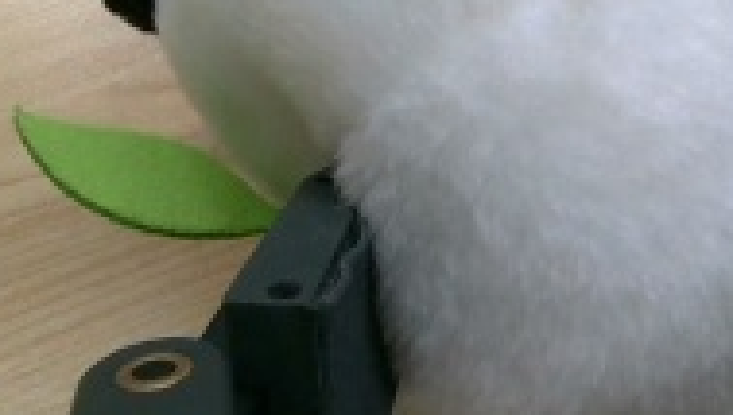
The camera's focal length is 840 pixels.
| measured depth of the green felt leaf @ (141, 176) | 18 centimeters. |
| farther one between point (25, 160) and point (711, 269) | Point (25, 160). |
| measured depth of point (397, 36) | 8 centimeters. |
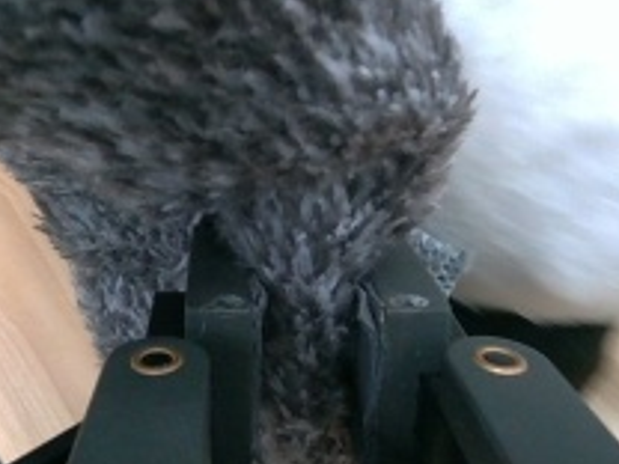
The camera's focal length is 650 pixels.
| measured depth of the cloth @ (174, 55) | 7 centimeters. |
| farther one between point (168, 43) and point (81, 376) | Point (81, 376). |
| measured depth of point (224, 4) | 7 centimeters. |
